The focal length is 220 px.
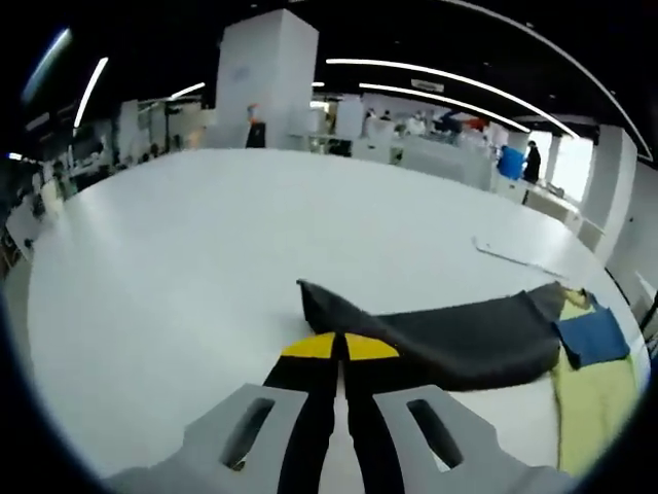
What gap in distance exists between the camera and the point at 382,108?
542.2 cm

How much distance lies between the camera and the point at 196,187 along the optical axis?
1.605 ft

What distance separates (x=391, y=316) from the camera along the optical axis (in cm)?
20.4

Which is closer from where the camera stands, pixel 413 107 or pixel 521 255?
pixel 521 255

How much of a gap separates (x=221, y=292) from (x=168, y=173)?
77.2 cm

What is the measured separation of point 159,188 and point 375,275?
662mm

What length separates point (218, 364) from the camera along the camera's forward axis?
13.8 cm

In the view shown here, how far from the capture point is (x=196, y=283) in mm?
210

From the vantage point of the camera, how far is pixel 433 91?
4.730 meters

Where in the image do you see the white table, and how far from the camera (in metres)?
[185,257], 0.245 metres

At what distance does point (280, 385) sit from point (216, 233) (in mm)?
306

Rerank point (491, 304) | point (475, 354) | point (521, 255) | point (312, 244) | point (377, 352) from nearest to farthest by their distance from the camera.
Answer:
point (377, 352) < point (475, 354) < point (491, 304) < point (312, 244) < point (521, 255)

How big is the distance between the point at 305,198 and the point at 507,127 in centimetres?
707.9

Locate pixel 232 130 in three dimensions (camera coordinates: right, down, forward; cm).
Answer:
(-65.8, -69.3, 112.1)

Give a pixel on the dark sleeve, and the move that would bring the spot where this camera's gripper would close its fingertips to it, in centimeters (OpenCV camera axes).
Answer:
[463, 334], offset (12.8, 4.4, 5.5)

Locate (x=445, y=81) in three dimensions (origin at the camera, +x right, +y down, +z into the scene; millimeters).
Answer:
(2928, -4342, 4219)

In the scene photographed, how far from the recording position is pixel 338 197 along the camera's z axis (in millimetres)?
485

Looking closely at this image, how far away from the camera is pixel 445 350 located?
16.4 centimetres

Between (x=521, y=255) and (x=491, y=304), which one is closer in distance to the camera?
(x=491, y=304)
